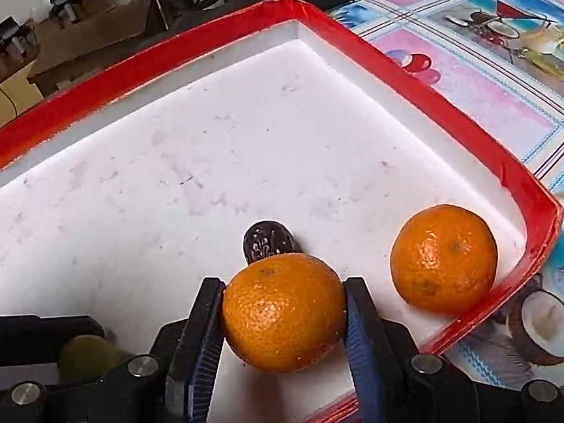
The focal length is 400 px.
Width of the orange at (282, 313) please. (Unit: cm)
Around 3.3 cm across.

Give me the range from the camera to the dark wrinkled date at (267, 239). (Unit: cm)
Approximately 13.9 cm.

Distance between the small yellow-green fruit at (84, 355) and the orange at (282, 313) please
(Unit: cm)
I get 7.2 cm.

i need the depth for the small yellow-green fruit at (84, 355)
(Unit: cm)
11.5 cm, roughly.

